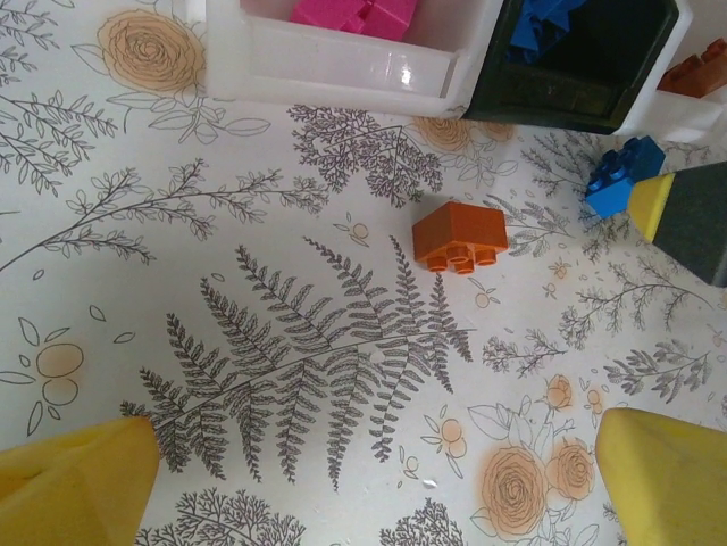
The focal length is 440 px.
Tap the orange lego near (462,236) on its right side, camera view. Does the orange lego near (462,236) end up farther or closer, relative to the blue lego near (640,162)?
(A) farther
(B) closer
(A) farther
With x counting up from the image's left edge, would assigning the blue lego near (640,162)'s x to the orange lego near (462,236) by mistake give an x that is too large or too small?
(A) too large
(B) too small
(A) too large
After a vertical flip (top swapped with bottom), which half of the image would the part of the floral table cover near (210,275) be in, left or right?
(A) right
(B) left
(B) left
